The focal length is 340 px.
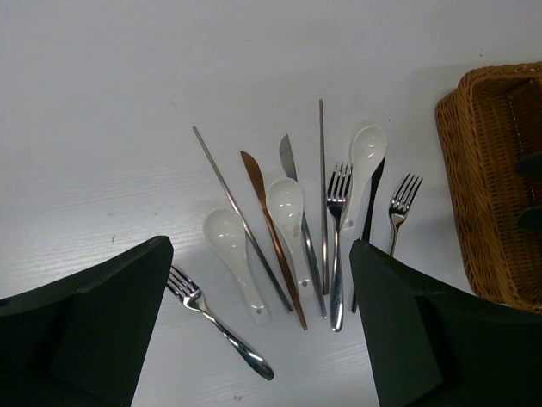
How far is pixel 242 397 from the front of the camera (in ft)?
1.150

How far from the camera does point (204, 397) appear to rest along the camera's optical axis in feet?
1.126

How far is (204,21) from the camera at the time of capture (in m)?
0.399

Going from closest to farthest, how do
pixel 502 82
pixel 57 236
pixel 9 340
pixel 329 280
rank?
pixel 9 340 → pixel 57 236 → pixel 329 280 → pixel 502 82

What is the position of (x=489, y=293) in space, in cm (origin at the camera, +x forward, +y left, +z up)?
(40.1, -26.4, -10.9)

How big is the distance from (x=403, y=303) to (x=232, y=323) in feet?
0.977

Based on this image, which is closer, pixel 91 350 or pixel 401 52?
pixel 91 350

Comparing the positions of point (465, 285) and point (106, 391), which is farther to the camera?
point (465, 285)

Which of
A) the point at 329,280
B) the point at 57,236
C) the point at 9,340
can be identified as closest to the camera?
the point at 9,340

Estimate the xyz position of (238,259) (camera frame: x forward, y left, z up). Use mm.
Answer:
(366, 35, -61)

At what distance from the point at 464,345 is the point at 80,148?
0.383 meters

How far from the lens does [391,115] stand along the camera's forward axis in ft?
1.421

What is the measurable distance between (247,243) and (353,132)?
189mm

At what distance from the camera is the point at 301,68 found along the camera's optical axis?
416 millimetres

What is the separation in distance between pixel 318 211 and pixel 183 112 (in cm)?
19.0

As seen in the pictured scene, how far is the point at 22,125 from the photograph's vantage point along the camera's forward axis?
0.344 m

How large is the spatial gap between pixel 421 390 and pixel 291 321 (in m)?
0.304

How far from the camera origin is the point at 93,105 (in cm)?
36.0

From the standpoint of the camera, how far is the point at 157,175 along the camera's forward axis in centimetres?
36.4

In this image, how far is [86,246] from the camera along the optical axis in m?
0.341

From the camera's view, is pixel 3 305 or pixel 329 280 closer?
pixel 3 305

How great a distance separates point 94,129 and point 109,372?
322mm

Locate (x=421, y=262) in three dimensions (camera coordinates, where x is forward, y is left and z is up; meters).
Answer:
(0.414, -0.185, -0.072)
